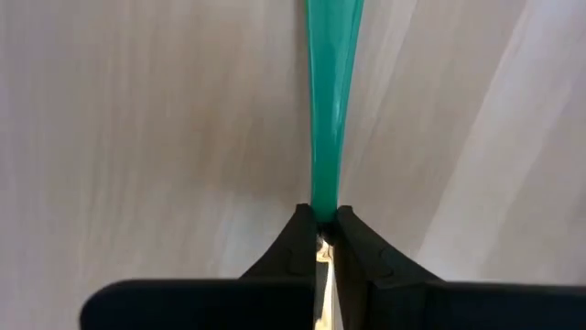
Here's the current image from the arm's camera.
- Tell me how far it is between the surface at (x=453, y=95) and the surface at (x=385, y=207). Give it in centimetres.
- 5.6 cm or so.
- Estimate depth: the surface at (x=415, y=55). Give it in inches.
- Approximately 4.5 in.
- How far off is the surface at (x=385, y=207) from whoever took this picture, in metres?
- Estimated at 0.133 m.
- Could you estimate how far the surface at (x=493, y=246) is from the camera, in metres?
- It's roughly 0.161 m from the lens.
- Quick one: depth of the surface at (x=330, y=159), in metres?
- I'd estimate 0.103 m.
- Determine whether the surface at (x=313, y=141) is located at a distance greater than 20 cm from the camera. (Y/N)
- N
